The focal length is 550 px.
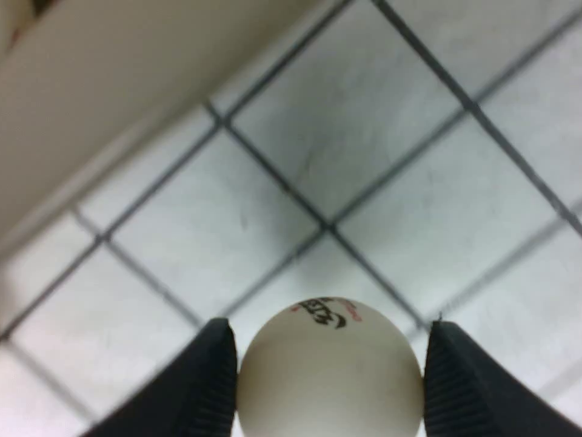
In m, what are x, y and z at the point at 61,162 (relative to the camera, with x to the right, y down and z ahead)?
(-0.056, -0.014, 0.138)

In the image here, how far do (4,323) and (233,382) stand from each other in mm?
77

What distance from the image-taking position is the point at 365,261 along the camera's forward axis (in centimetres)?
14.1

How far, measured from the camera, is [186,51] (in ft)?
0.429

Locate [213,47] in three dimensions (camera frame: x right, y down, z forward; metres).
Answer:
(-0.018, -0.040, 0.130)

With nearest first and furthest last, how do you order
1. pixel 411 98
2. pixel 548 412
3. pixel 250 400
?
pixel 548 412
pixel 250 400
pixel 411 98

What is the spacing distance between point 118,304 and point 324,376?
69 mm

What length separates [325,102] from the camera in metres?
0.133

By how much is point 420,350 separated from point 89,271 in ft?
0.295

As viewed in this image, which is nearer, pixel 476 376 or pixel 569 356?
pixel 476 376

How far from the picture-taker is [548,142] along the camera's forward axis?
0.131m

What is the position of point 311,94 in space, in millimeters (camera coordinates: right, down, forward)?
(5, -30, 133)

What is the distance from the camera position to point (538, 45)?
0.126 m

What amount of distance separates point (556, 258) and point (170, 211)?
3.91 inches

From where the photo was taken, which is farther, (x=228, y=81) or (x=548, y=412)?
(x=228, y=81)

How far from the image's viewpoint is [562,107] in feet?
0.423

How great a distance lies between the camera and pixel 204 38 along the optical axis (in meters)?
0.130

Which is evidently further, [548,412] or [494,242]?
[494,242]

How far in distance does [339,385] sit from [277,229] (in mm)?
50

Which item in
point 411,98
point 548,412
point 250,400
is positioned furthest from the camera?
point 411,98

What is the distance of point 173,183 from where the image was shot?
0.455 ft

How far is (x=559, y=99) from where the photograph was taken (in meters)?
0.129
